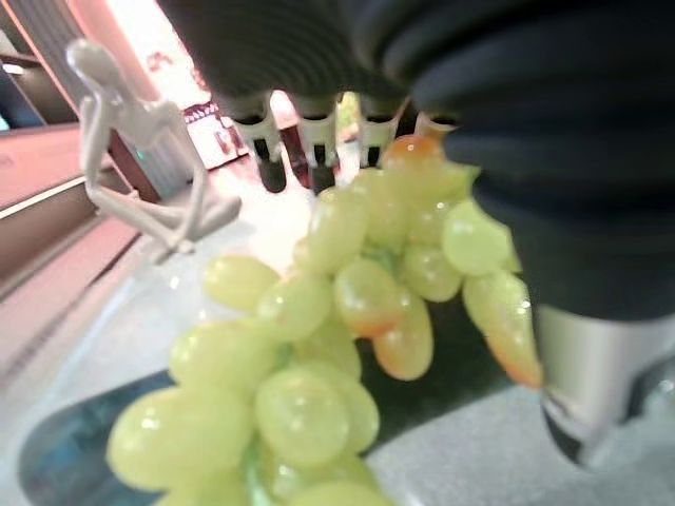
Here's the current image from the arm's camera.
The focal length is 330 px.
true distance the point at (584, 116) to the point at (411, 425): 12.1cm.
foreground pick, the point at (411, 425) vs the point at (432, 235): The point at (432, 235).
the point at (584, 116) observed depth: 4.3cm.
